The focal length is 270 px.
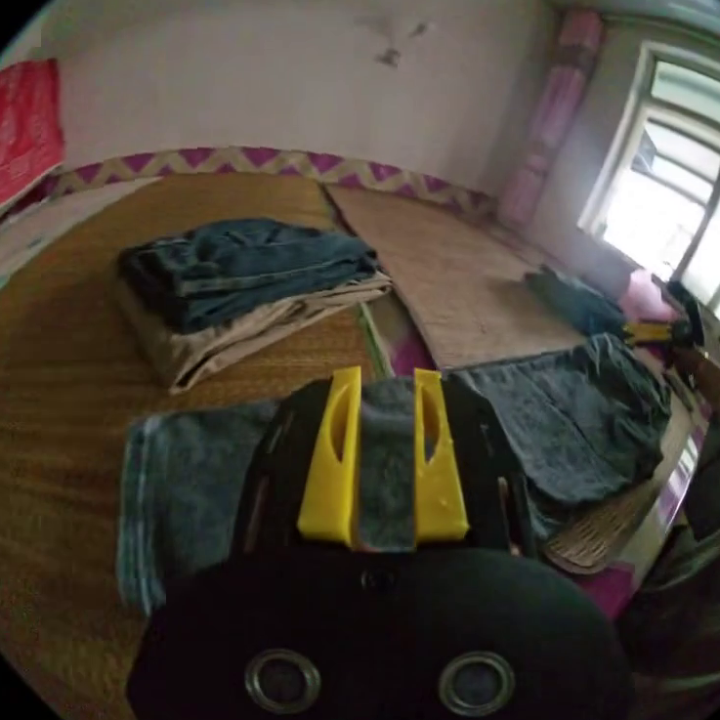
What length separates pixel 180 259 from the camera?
339mm

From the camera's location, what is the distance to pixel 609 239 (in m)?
1.260

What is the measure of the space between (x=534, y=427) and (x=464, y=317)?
0.293m

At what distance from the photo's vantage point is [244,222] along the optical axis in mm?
521

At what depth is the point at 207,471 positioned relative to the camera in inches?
8.69

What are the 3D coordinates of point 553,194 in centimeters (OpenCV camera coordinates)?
(134.4, -120.7, 146.5)

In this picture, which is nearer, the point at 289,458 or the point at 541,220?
the point at 289,458

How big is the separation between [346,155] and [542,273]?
4.680 ft

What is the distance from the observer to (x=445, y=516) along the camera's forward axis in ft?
0.200

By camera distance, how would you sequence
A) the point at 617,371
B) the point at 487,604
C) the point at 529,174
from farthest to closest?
the point at 529,174 → the point at 617,371 → the point at 487,604

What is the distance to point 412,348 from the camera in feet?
1.542

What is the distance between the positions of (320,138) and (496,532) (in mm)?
1979

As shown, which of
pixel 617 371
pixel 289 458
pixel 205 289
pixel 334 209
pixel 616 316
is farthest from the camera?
pixel 334 209

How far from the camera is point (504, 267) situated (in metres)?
0.983

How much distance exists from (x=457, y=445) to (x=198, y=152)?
2.024 meters

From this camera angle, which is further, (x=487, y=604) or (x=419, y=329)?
(x=419, y=329)

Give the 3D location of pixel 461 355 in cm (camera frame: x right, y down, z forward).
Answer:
(17.7, -0.9, 46.2)

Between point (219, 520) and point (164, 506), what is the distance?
5.3 cm

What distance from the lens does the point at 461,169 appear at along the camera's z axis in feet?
5.506

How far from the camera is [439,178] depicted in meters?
1.711

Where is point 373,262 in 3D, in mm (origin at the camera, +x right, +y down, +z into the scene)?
(25, -197, 541)

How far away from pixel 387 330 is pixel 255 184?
123.2cm

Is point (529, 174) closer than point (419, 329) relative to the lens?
No
